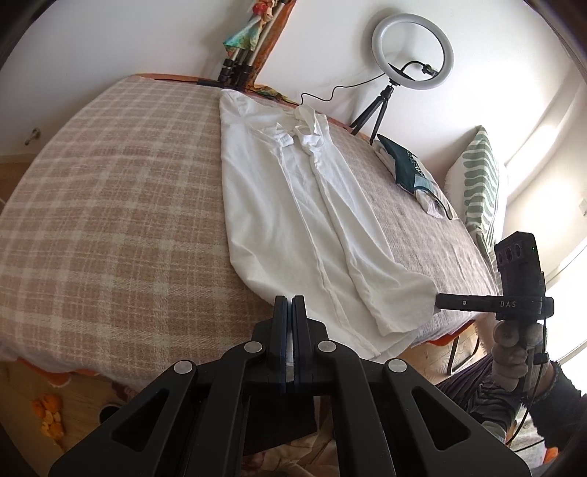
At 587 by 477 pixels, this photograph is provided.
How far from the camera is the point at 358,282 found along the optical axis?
0.757 feet

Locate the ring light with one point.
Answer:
(413, 54)

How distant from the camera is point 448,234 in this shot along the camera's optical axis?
52.3 centimetres

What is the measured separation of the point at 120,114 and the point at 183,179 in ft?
0.695

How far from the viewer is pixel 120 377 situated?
103 millimetres

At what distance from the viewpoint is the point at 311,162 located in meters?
0.343

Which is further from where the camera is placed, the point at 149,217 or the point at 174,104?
the point at 174,104

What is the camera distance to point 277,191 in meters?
0.268

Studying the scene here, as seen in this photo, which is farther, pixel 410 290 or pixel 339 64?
pixel 339 64

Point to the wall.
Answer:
(110, 37)

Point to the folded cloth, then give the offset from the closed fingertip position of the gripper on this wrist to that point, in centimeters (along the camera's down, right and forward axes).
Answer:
[403,165], offset (-23.2, 28.9, 36.5)

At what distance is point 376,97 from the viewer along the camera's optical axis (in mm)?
536

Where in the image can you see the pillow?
[481, 184]

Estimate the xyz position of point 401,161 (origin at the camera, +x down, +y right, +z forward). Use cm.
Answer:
(-20.7, 28.5, 49.7)

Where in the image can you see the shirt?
(294, 205)

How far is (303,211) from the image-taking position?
10.48 inches

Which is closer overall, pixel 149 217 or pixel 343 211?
pixel 149 217

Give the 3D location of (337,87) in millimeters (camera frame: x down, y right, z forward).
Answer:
(-455, 140, 534)

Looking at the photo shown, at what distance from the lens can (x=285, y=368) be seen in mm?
72

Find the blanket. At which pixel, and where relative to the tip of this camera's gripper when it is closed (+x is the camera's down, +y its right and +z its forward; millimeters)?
[110, 220], offset (-56, -166, 30)

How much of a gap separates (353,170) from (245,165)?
246 mm

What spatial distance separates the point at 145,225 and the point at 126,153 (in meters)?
0.122

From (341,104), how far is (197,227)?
63.5 centimetres
